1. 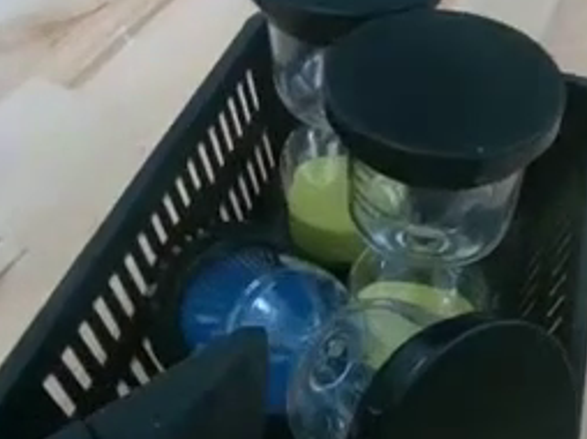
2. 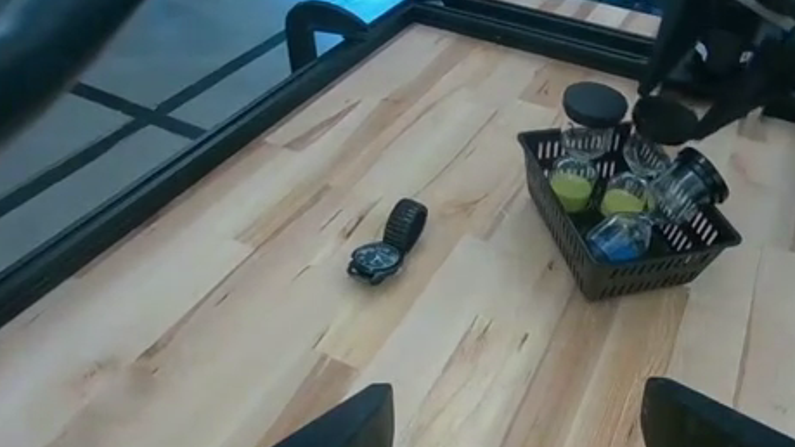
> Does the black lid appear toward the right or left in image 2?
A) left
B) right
B
